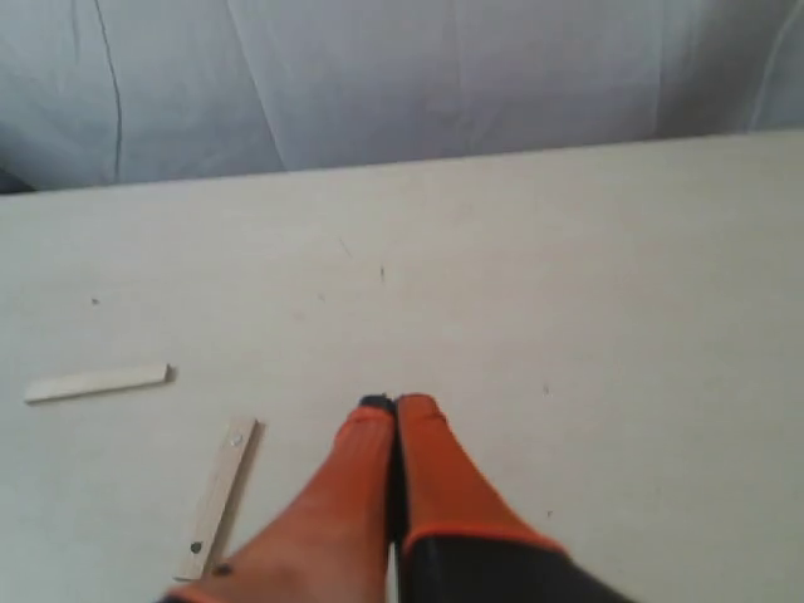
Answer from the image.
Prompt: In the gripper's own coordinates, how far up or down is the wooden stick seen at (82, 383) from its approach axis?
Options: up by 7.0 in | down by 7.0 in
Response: down by 7.0 in

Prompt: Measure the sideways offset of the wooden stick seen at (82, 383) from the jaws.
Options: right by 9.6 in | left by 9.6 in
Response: left by 9.6 in

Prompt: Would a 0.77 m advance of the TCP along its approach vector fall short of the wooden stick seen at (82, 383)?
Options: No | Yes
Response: No

